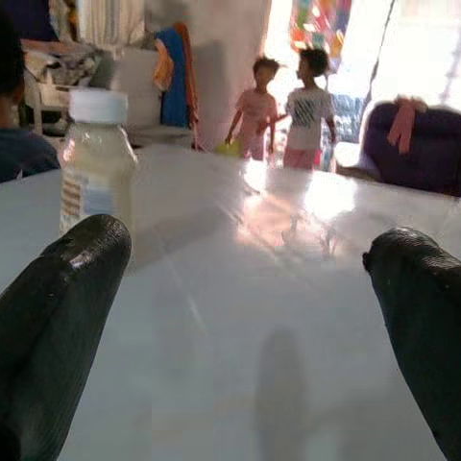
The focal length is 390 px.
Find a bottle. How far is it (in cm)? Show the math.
Location: (96, 153)
Opposite edges: (60, 161), (137, 161)
Size in the image = 137 - 60 = 77 px
True size ≈ 5.6 cm
Distance = focal length × true size / size in the image = 390 × 5.6 / 77 = 28.4 cm
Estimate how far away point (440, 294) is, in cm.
7.3
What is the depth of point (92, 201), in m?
0.28
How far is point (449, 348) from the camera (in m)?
0.07
